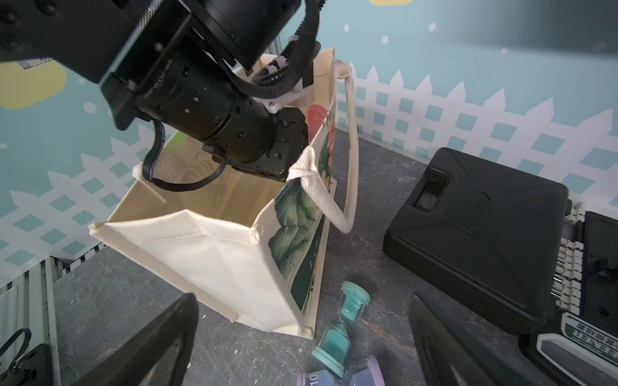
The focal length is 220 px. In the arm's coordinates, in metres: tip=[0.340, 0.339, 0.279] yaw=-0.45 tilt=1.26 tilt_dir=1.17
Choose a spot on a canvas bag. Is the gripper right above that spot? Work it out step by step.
Canvas bag: pixel (232, 239)
Spot straight below the gripper: (335, 384)
Error right in the image ≈ -0.053 m
Error up in the image ≈ 0.049 m
Image right, in the arm's axes = (cos(yaw), sin(yaw)) = (cos(-0.45), sin(-0.45)) = (0.900, -0.435)
Image up, in the arm's axes = (-sin(yaw), cos(yaw)) = (0.435, 0.900)
Move = error right × image right + error up × image up = -0.053 × (0.900, -0.435) + 0.049 × (0.435, 0.900) = (-0.026, 0.067) m
New position = tip + move = (0.340, 0.339) + (-0.026, 0.067) = (0.314, 0.406) m
Distance to move = √((-0.026)² + 0.067²) = 0.072 m
Lined up (within 0.02 m)? 0.072 ≥ 0.02, so no
